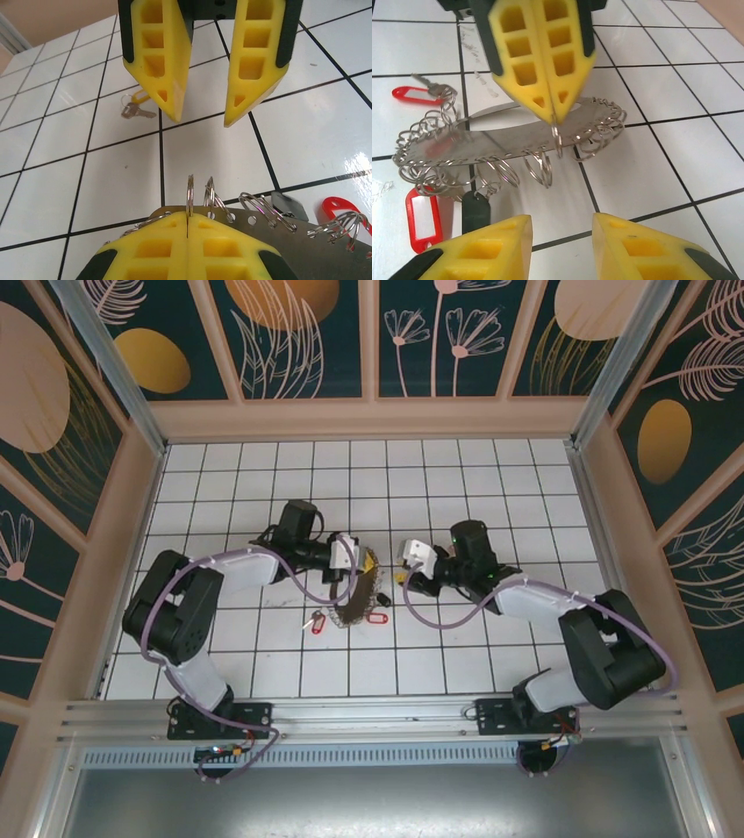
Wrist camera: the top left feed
> At what distance from the camera does the keys located at (133, 106) appear? In cm, please. Number only.
31
> Estimate the camera's range to the spot at pixel (280, 73). In cm, please. Number only.
10
> The spot at pixel (309, 21) is how far from the camera? In cm, please. Number only.
30
> In this picture, how far from the camera is the spot at pixel (69, 43)? In cm, please. Number only.
51
> How far from the spot at pixel (145, 75) is the spot at pixel (242, 251)? In cm, please. Number only.
9
